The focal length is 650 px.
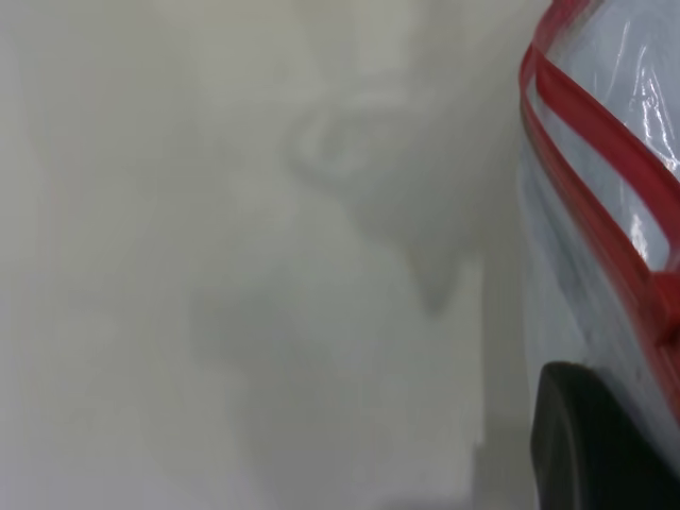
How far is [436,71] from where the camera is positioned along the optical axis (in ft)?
1.024

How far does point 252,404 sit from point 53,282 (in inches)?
4.45

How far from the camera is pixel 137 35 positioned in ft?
1.154

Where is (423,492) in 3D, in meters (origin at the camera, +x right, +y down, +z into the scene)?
(0.028, 0.084, 0.240)

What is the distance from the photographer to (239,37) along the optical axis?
340 millimetres

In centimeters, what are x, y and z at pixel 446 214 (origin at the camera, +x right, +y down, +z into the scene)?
(4.3, -2.1, 28.2)

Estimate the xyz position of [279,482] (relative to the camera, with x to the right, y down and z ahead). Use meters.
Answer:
(-0.026, 0.084, 0.249)

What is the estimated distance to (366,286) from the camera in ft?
0.900

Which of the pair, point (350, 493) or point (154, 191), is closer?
point (350, 493)

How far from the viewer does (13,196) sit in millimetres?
322

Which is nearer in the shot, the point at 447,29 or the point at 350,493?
the point at 350,493

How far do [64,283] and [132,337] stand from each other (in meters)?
0.045

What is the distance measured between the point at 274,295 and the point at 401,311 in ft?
0.182

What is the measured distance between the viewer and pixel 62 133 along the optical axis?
33.3 cm

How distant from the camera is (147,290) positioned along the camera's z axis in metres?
0.291

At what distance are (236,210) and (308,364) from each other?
0.082m

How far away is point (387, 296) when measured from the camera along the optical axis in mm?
270

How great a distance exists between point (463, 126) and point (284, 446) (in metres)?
0.161

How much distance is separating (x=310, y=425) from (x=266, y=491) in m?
0.029

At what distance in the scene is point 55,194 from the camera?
319 mm
